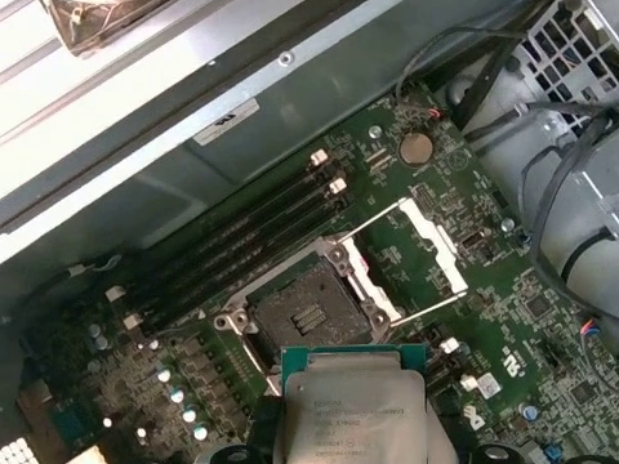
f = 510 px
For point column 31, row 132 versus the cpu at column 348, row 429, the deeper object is point column 31, row 132.
